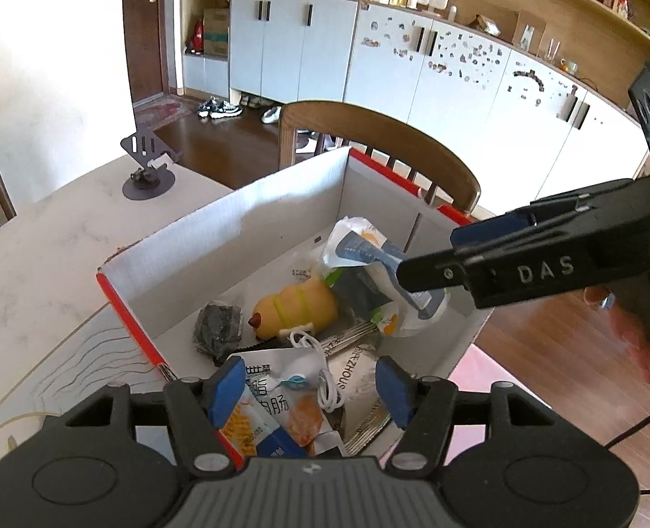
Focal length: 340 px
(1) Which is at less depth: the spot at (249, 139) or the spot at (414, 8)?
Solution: the spot at (414, 8)
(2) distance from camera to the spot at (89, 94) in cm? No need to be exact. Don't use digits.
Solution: eighty-four centimetres
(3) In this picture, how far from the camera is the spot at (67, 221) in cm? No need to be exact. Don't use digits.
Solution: thirty-seven centimetres
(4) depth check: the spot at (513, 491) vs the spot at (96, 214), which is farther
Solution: the spot at (96, 214)
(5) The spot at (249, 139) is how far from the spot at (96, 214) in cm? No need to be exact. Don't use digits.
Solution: one hundred ninety centimetres
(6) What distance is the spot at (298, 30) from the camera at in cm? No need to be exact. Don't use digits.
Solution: one hundred seventy-one centimetres
